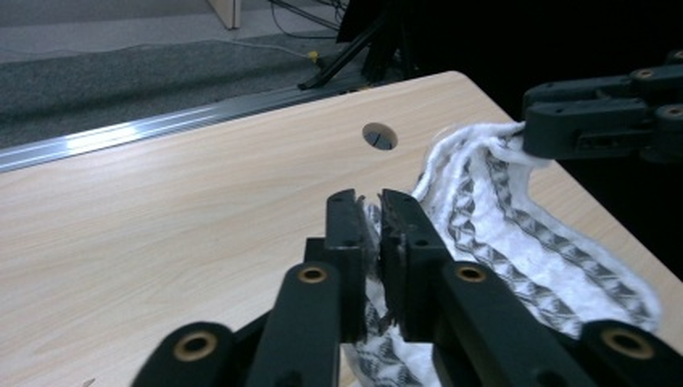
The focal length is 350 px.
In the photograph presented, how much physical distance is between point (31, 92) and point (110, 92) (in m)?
0.213

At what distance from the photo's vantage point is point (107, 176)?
0.324 m

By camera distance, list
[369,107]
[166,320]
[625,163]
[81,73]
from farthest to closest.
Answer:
[81,73] → [625,163] → [369,107] → [166,320]

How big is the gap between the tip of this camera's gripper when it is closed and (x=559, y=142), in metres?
0.082

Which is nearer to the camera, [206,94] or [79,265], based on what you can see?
[79,265]

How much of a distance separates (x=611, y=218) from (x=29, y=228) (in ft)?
2.168

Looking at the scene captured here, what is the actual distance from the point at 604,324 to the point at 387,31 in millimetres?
1480

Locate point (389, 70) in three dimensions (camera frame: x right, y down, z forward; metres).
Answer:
(0.216, -0.538, 1.532)

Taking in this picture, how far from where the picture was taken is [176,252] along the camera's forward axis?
301 mm

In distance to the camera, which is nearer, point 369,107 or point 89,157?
point 89,157

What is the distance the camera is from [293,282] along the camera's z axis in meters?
0.068

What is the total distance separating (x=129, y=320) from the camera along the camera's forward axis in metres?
0.262

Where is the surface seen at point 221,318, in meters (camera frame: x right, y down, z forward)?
(-0.095, 0.102, 0.280)

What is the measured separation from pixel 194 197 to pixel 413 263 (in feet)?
0.993

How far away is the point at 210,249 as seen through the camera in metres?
0.310

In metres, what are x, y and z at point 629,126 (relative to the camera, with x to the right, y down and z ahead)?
(0.103, -0.023, 0.123)

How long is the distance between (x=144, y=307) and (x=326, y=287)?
0.262 meters

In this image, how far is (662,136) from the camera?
12.8 cm

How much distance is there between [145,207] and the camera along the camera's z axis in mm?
316

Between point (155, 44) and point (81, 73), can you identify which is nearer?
point (81, 73)

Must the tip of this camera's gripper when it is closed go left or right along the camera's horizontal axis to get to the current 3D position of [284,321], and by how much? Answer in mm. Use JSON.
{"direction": "left", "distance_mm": 20}

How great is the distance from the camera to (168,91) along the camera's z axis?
125.7 centimetres

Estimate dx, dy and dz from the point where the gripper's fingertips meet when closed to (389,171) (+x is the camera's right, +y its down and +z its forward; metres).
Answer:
(0.048, -0.032, 0.308)

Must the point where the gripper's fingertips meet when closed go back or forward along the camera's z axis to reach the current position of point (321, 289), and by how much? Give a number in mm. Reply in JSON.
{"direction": "back", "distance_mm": 46}

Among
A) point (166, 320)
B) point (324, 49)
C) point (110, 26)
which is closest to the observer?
point (166, 320)

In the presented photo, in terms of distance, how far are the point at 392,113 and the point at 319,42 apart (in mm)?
1339

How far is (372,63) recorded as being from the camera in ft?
4.912
